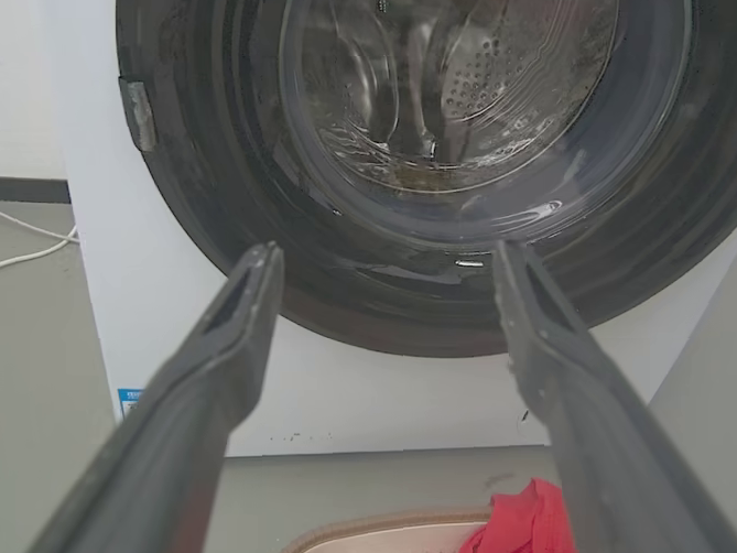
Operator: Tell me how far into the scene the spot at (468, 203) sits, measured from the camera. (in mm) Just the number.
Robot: 495
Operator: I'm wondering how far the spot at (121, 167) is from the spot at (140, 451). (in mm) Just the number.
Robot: 386
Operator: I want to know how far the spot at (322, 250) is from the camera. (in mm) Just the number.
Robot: 453
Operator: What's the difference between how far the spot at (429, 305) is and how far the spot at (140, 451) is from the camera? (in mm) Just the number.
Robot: 424
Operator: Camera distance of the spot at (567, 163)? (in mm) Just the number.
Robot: 474
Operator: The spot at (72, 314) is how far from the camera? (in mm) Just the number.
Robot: 866
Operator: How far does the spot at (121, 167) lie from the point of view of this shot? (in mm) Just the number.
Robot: 405
